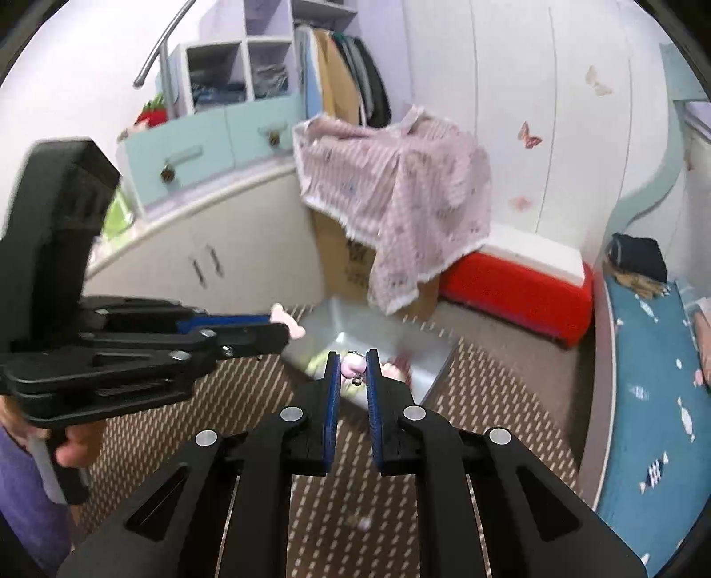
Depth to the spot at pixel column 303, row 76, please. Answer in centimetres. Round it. 89 centimetres
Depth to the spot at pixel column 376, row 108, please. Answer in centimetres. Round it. 115 centimetres
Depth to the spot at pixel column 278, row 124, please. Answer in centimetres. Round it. 93 centimetres
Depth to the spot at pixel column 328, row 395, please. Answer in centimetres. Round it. 9 centimetres
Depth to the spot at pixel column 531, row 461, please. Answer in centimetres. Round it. 5 centimetres
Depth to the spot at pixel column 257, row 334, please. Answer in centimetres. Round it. 14 centimetres
